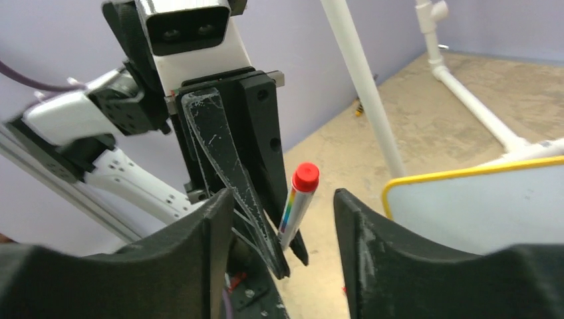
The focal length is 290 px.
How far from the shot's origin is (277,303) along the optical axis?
49.2 cm

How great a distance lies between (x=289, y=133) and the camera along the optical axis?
32.55 inches

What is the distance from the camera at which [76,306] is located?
0.049 metres

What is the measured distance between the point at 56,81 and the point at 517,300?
0.776m

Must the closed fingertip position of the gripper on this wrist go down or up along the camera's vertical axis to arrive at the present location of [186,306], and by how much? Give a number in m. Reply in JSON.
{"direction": "down", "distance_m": 0.020}

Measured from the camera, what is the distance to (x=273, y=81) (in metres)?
0.180

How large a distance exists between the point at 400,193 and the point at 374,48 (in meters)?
0.647

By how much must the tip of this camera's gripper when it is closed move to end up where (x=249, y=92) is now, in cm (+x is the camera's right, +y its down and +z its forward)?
(-2.1, -6.9, 2.6)

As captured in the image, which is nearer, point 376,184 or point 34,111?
point 34,111

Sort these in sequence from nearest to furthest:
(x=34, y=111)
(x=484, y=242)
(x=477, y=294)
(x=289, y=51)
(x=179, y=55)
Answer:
(x=477, y=294) < (x=179, y=55) < (x=484, y=242) < (x=34, y=111) < (x=289, y=51)

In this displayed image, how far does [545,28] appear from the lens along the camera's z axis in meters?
0.586

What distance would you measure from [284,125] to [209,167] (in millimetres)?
630

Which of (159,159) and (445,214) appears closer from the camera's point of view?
(445,214)

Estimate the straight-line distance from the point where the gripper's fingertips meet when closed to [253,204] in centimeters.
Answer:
3.5

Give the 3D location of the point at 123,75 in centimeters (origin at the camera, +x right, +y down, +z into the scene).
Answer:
(-16.1, -8.7, 28.1)

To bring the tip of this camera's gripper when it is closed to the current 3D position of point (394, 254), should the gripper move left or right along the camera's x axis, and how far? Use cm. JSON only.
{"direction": "right", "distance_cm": 3.2}

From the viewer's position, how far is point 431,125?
0.622 m

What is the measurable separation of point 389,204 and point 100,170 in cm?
42.4

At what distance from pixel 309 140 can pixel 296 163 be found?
0.288 ft

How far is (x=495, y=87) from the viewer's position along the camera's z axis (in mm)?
611

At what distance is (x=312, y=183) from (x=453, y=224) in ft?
0.753

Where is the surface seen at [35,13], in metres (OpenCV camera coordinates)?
(-0.473, -0.281, 0.537)

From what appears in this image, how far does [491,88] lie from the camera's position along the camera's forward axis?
24.05 inches

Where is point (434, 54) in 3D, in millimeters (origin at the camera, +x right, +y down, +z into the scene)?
(356, -263, 693)

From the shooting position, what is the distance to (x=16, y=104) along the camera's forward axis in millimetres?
589

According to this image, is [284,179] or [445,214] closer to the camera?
[284,179]

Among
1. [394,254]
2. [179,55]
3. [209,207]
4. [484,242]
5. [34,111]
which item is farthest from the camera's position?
[34,111]
